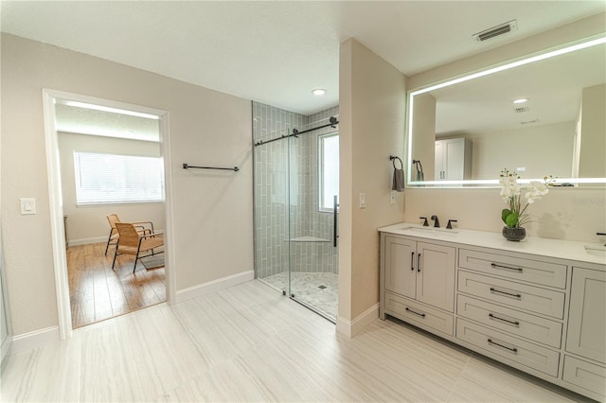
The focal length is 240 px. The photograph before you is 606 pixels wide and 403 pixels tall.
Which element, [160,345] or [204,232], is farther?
[204,232]

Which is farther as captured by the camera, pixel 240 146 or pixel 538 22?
pixel 240 146

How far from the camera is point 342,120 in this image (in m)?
1.95

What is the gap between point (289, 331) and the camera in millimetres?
2086

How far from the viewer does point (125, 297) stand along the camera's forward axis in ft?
9.11

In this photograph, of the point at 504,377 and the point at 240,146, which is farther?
the point at 240,146

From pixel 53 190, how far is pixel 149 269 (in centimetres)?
223

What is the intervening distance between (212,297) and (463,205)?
278cm

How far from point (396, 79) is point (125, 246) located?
446cm

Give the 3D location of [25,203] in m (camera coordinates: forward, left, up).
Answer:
(1.82, 2.13, -0.02)

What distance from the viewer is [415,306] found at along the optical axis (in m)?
2.03

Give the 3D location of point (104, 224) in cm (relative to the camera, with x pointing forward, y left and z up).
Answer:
(558, 467, -55)

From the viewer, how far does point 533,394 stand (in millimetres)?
1439

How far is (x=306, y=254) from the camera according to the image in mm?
3238

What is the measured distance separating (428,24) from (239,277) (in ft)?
10.4

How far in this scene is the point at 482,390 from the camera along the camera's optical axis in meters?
1.47

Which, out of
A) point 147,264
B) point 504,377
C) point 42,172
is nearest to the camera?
point 504,377

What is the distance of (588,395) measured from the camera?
1330 millimetres

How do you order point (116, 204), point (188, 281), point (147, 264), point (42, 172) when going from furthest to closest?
point (116, 204)
point (147, 264)
point (188, 281)
point (42, 172)

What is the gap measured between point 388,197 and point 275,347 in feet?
5.49

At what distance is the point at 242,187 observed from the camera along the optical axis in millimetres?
3104

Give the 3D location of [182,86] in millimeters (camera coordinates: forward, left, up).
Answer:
(2539, 1292, 1231)

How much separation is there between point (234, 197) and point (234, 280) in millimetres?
1068
